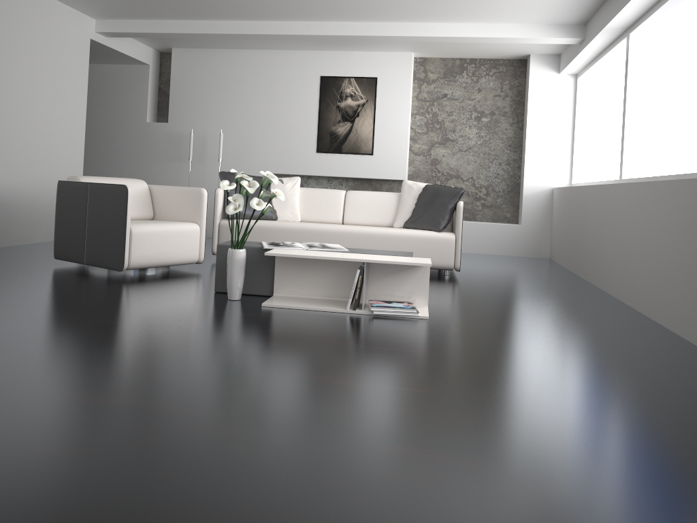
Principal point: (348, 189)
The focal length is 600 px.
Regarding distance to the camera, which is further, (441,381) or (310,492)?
(441,381)

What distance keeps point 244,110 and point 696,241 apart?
19.5 ft

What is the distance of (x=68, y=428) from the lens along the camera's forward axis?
1.67 meters

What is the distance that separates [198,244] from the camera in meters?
4.75

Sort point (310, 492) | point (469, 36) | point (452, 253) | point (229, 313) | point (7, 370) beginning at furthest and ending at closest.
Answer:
point (469, 36), point (452, 253), point (229, 313), point (7, 370), point (310, 492)

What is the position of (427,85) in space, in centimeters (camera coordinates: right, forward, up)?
(103, 788, 137)

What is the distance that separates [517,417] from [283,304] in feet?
6.01

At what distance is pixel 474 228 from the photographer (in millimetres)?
7488

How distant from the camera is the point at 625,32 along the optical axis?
5.37m

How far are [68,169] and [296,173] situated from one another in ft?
8.90

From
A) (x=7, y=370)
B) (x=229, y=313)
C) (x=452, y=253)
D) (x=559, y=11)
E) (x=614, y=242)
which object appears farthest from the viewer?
(x=559, y=11)

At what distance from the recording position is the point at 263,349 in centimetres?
258

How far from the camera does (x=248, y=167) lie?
7.95 meters

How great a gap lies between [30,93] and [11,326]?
383 centimetres

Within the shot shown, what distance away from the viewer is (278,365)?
2.37 m

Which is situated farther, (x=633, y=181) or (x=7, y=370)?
(x=633, y=181)

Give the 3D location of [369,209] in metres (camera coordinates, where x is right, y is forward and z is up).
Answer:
(0.21, 5.86, -0.19)

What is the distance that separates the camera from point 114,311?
316 cm

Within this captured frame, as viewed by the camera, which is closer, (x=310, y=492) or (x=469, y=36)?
(x=310, y=492)

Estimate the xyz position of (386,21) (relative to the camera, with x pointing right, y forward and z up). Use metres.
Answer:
(0.40, 6.31, 1.77)

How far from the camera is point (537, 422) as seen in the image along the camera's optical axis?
1.91 meters

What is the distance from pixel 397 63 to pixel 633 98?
316 centimetres

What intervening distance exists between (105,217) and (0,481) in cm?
312
